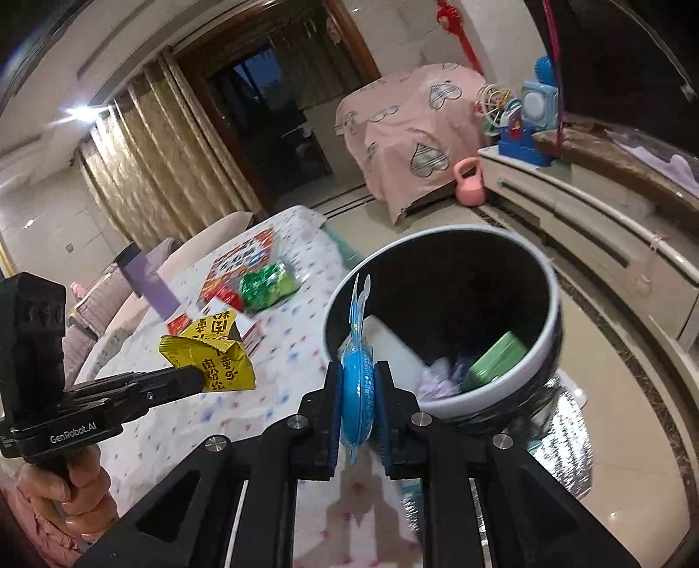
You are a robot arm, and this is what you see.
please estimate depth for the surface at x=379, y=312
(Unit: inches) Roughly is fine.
12 inches
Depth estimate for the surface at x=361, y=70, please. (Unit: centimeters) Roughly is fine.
174 centimeters
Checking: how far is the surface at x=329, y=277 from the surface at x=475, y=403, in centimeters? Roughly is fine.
27 centimeters
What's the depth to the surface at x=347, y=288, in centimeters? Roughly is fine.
27 centimeters
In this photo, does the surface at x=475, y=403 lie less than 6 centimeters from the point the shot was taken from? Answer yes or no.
no
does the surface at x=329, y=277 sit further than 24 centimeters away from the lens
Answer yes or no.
yes
